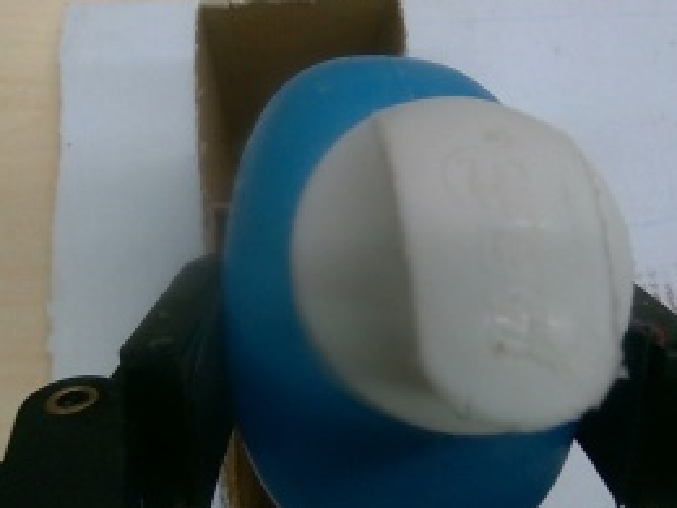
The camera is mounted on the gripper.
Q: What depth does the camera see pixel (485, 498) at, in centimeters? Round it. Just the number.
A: 8
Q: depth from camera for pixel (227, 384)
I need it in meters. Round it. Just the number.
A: 0.09
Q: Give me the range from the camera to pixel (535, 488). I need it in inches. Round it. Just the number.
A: 3
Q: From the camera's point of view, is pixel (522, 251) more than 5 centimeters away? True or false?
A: true
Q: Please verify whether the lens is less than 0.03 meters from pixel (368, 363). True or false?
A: false
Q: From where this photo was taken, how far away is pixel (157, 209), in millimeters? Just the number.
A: 416
